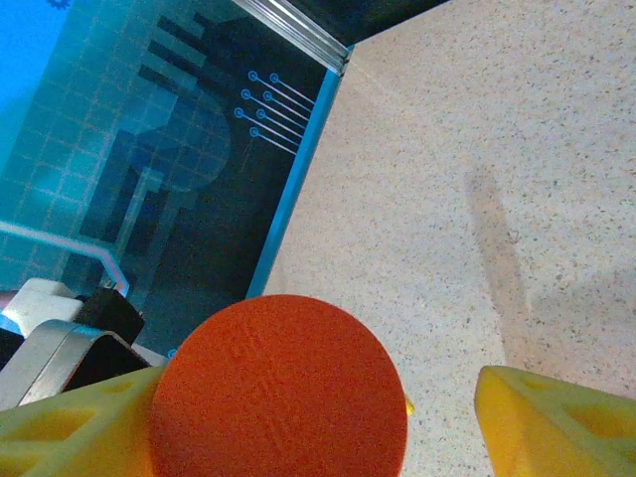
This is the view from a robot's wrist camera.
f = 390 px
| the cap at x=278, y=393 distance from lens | 7.8 cm. |
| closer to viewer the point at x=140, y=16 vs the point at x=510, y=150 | The point at x=510, y=150. |
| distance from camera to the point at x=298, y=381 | 8.0 cm. |
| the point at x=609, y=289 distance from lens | 27.6 cm. |
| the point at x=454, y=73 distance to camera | 47.6 cm. |
